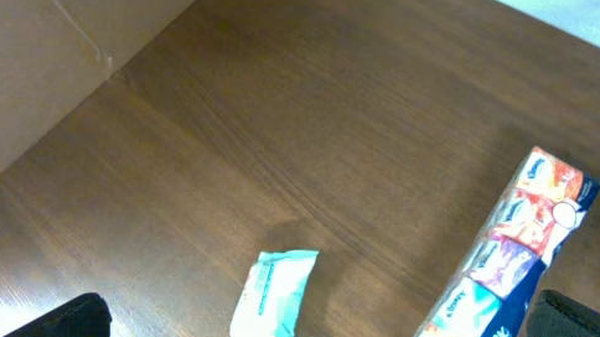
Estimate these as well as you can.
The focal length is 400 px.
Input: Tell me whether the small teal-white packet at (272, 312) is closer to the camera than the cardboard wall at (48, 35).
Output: yes
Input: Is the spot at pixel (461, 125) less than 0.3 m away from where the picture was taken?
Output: no
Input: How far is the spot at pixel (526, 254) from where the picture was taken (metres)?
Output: Depth: 0.353 m.
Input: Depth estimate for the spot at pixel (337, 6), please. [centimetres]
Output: About 59.7 cm from the camera.
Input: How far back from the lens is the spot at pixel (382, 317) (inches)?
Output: Roughly 16.1 in.
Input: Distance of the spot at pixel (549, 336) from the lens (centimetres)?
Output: Approximately 7.0 cm.
